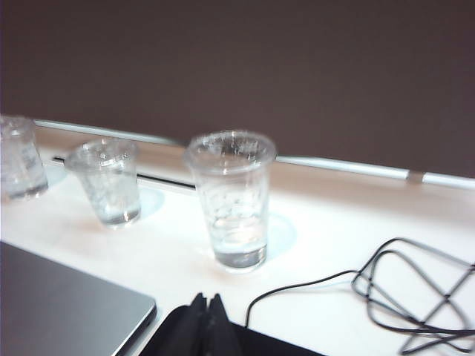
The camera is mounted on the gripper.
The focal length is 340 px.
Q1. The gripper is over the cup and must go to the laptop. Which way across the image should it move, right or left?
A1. left

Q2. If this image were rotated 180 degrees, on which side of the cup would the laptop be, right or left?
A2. right

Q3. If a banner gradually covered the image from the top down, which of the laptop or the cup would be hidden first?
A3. the cup

